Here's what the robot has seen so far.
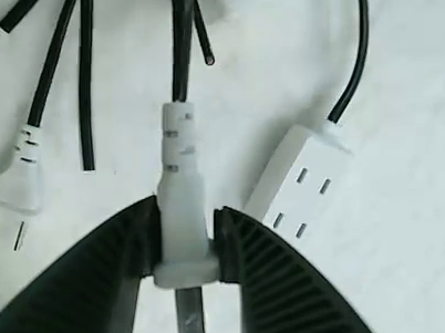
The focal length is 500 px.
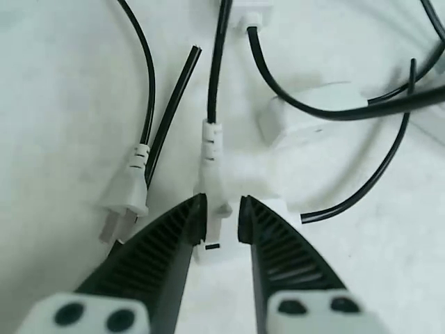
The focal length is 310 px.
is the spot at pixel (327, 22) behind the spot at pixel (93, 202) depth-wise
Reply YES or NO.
YES
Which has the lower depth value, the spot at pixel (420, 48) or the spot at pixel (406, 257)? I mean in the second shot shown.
The spot at pixel (406, 257)
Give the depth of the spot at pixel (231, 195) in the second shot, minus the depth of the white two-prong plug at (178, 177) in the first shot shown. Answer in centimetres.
4.1 cm
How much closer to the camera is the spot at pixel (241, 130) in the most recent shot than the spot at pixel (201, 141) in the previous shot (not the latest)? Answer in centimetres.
3.5 cm
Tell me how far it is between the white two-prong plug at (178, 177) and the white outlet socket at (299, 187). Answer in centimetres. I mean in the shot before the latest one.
Roughly 9.1 cm
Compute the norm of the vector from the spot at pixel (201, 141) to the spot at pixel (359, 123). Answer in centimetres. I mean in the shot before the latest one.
Roughly 7.2 cm
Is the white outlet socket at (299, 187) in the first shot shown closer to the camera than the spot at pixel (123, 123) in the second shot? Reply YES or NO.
NO
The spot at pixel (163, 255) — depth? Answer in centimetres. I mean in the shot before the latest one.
Roughly 12.7 cm
